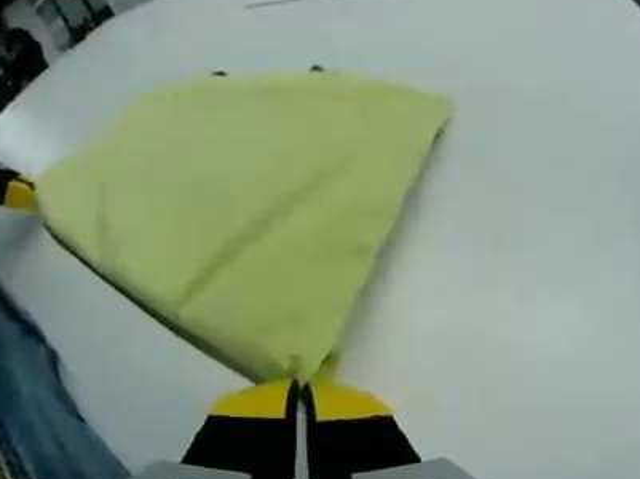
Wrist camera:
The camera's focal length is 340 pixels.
From the lens, the spot at pixel x=238, y=331 is about 0.143m away.
From the viewpoint of this photo, the spot at pixel x=313, y=122 is 0.218m away.
The estimated distance from the spot at pixel x=478, y=462 to the spot at pixel x=157, y=246 is 0.197m.
In camera coordinates, the spot at pixel x=478, y=462 has a depth of 0.096m.
The spot at pixel x=34, y=257 is at a depth of 0.234m.
Measured from the camera, the farther of the spot at pixel x=157, y=246 and the spot at pixel x=493, y=245 is the spot at pixel x=157, y=246.
